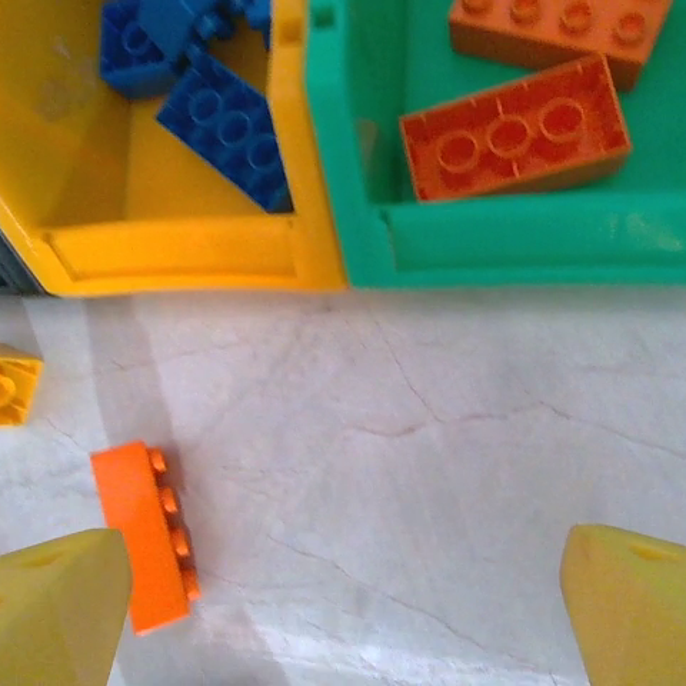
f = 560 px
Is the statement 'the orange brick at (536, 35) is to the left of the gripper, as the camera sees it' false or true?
false
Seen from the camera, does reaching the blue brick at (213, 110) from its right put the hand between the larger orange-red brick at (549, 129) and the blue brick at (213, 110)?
yes
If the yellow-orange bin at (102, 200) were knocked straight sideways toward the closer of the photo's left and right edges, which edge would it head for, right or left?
left
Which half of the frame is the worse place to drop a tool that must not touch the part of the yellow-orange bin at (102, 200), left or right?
left
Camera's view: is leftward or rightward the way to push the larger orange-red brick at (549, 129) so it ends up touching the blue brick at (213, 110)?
leftward
